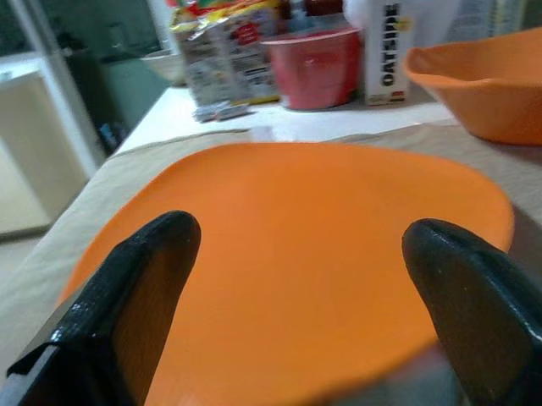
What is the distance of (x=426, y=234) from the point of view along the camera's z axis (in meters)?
0.089

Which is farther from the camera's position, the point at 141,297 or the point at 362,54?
the point at 362,54

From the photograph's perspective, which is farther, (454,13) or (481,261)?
(454,13)

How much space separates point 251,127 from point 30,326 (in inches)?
11.67

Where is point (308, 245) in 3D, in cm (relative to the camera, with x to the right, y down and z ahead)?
(1.8, 2.4, 18.6)

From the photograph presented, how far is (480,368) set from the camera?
0.069 m

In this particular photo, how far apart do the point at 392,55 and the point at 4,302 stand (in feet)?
1.274

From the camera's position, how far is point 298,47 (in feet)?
1.238

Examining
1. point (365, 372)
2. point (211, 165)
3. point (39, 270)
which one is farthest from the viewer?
point (211, 165)

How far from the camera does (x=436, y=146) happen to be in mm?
279

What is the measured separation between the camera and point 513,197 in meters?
0.205

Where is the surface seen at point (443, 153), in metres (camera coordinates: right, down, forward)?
(0.131, -0.038, 0.267)

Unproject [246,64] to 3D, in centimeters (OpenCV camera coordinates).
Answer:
(-3.8, -18.5, 46.3)

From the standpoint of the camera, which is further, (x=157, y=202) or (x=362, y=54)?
(x=362, y=54)

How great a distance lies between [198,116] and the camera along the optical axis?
461 mm

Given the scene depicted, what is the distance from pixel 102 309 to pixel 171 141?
1.171 ft

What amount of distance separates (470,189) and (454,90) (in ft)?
0.263

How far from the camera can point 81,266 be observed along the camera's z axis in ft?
0.630

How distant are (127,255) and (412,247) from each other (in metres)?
0.073

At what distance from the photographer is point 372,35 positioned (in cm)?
35.5

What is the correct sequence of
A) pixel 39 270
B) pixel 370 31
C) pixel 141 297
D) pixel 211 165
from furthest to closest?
pixel 370 31 > pixel 211 165 > pixel 39 270 > pixel 141 297

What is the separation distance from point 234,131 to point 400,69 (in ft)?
0.636

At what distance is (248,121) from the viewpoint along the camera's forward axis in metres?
0.430
